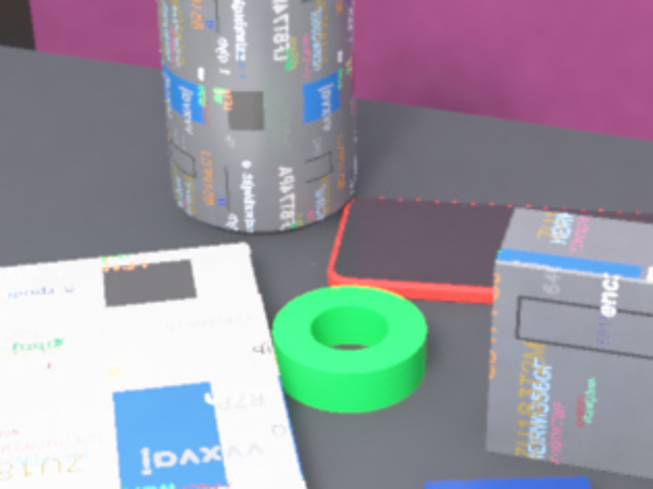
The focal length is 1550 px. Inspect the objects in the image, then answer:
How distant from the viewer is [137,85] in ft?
2.822

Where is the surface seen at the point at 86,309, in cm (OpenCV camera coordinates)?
(-10.0, 2.7, 63.7)

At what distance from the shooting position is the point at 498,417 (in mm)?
575

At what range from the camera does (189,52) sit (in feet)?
2.221

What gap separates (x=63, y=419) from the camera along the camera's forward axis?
1.886 feet

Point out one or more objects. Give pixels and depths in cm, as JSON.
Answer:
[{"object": "book", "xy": [123, 421], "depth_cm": 57.3}, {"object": "jar", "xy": [258, 50], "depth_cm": 66.6}]

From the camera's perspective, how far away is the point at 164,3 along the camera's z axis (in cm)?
67.8

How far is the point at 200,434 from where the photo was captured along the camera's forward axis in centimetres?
56.6

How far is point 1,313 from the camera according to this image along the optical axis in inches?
25.03

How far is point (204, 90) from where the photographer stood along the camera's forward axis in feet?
2.238

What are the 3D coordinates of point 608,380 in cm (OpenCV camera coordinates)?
(10.0, 4.8, 55.3)
